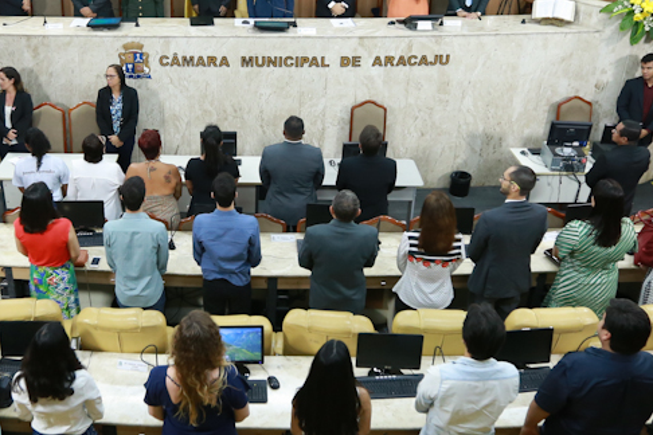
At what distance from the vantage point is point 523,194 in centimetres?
509

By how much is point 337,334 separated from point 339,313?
14 cm

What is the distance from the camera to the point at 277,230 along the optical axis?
254 inches

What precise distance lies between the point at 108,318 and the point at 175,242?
1645 mm

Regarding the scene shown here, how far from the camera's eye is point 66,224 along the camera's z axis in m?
5.03

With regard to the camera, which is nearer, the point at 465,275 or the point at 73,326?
the point at 73,326

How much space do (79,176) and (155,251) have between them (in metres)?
1.62

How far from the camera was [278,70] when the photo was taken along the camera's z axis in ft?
27.9

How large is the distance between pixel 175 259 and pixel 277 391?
6.27 ft

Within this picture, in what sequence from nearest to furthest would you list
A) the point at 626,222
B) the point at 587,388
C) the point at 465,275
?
the point at 587,388 → the point at 626,222 → the point at 465,275

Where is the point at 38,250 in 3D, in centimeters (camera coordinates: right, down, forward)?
(-184, 21, 499)

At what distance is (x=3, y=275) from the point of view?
596 cm

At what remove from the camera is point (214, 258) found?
16.9ft

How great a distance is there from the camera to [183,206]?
8165 mm

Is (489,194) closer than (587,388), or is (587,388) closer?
(587,388)

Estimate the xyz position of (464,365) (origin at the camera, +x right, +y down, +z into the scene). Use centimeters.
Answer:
(62, 67, 359)

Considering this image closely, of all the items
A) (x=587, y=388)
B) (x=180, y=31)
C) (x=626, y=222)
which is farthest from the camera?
(x=180, y=31)

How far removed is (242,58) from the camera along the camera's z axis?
8409 mm

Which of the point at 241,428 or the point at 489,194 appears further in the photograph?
the point at 489,194

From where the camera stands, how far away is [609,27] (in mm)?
8769

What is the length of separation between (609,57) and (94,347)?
6.60 m

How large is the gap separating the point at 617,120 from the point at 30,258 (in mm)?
6603

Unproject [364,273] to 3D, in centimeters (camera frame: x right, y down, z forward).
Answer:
(28, 42, 589)
